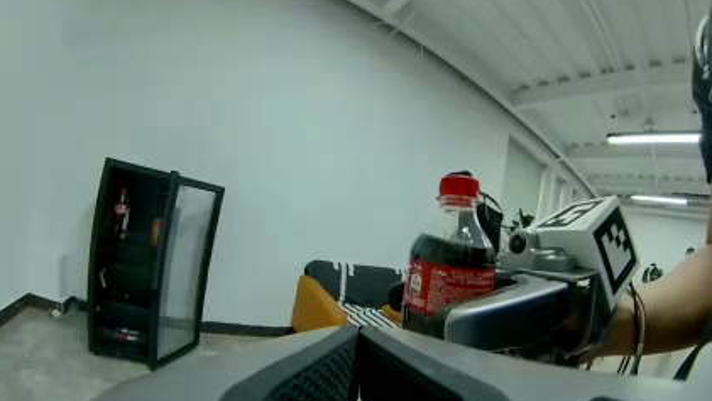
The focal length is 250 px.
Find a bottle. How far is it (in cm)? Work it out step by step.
Position in the image: (454, 261)
Edge pixels: (411, 249), (494, 264)
Apparent span = √((494 − 411)² + (264 − 249)²) = 84 px
Real span ≈ 5.7 cm
Depth = focal length × real span ÷ apparent span = 250 × 5.7 ÷ 84 = 17.0 cm
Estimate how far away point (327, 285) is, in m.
1.767
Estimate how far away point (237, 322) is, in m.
1.642
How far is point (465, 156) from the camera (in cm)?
244.3
